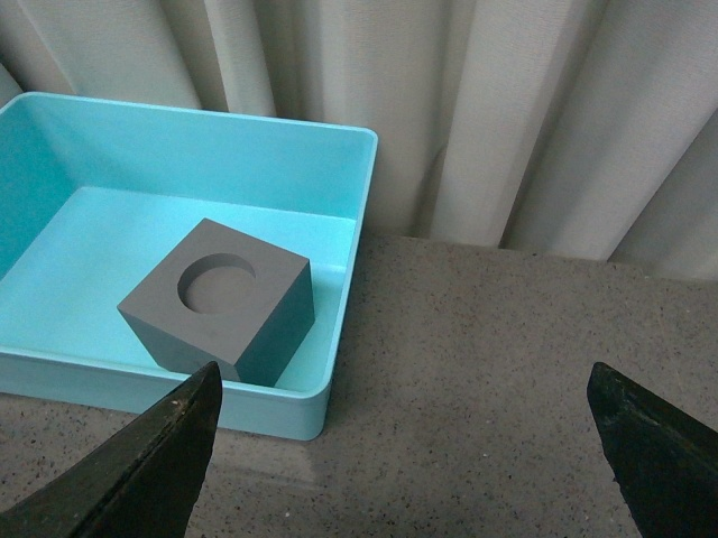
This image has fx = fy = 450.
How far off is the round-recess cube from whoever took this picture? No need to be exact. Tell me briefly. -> About 12 inches.
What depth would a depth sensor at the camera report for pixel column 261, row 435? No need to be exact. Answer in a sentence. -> The camera is 12 inches from pixel column 261, row 435.
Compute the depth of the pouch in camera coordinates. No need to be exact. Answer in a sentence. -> I'd need a view that shows the pouch, and this one doesn't.
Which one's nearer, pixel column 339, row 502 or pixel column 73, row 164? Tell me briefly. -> Going with pixel column 339, row 502.
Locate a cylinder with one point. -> I can't tell, because I don't see any cylinder.
